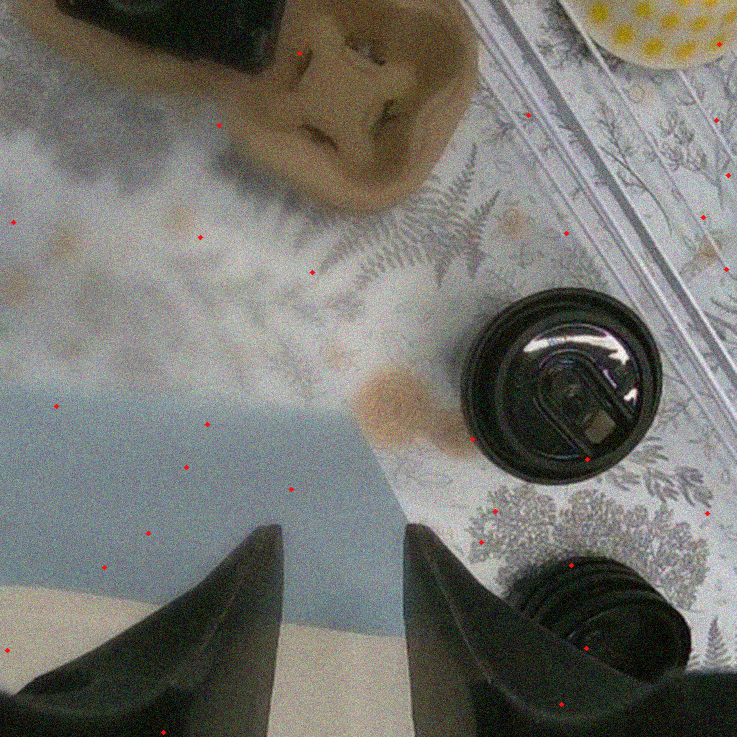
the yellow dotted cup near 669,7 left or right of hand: Right.
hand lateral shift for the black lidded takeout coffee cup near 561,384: Right: 9.3cm.
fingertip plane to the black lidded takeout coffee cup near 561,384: 14.9cm.
